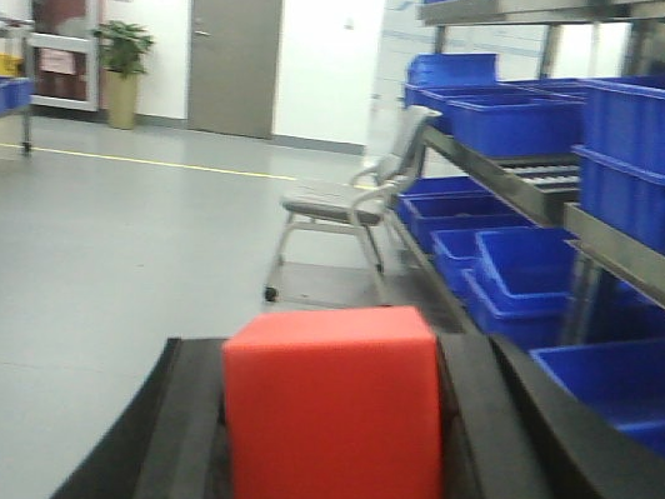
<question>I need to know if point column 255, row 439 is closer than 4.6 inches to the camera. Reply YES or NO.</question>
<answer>YES</answer>
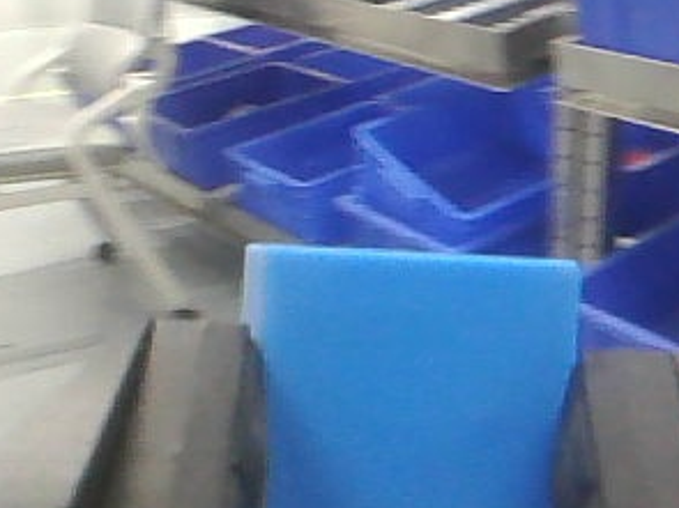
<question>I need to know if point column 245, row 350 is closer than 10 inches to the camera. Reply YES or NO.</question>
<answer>YES</answer>
